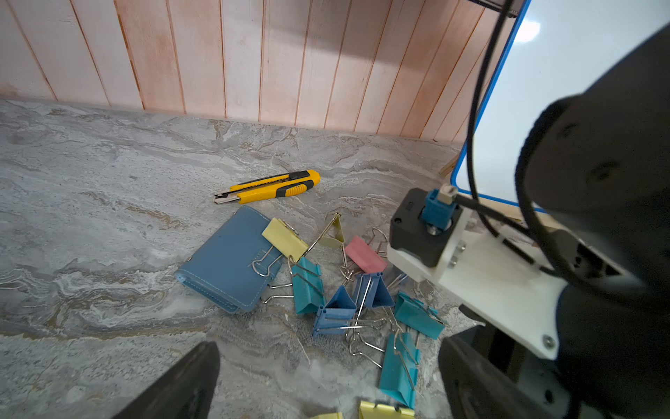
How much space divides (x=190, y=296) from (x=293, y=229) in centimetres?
12.8

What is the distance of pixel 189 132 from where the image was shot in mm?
381

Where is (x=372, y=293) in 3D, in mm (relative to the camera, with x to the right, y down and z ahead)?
(42, 71, 225)

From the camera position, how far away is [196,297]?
0.23m

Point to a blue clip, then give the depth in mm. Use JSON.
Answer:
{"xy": [335, 311], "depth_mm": 202}

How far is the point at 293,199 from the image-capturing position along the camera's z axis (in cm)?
34.2

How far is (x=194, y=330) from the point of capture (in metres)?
0.21

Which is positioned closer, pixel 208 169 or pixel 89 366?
pixel 89 366

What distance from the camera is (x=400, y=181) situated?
1.449 feet

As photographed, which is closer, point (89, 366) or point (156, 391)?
point (156, 391)

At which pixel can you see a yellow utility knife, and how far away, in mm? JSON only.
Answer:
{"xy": [267, 186], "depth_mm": 321}

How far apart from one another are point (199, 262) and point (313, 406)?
0.16 metres

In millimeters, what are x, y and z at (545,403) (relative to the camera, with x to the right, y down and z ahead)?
(93, 75, 100)

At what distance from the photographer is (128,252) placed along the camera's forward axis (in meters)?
0.24

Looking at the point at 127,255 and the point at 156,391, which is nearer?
the point at 156,391

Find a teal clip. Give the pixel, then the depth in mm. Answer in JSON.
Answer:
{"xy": [399, 367], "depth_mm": 215}

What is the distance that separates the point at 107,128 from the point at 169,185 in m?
0.15

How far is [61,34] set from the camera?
0.34 meters

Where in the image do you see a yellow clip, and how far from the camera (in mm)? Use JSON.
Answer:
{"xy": [284, 237], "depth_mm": 261}

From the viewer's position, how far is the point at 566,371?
103mm

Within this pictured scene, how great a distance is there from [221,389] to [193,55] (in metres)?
0.45
